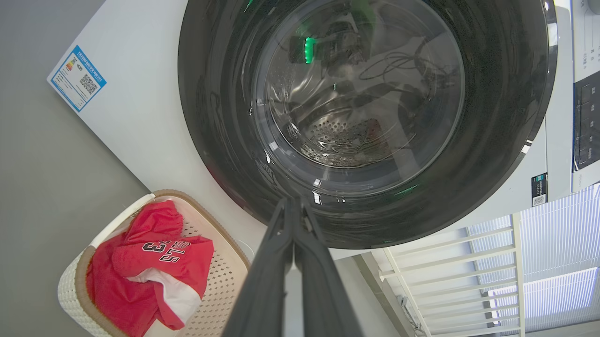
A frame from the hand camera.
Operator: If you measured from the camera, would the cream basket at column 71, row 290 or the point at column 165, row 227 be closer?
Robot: cream basket at column 71, row 290
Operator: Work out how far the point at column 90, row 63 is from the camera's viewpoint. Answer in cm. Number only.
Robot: 33.9
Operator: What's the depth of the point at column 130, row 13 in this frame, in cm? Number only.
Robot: 29.3
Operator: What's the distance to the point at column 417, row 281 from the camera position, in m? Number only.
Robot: 1.405
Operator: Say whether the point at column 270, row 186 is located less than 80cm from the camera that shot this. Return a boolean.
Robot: true
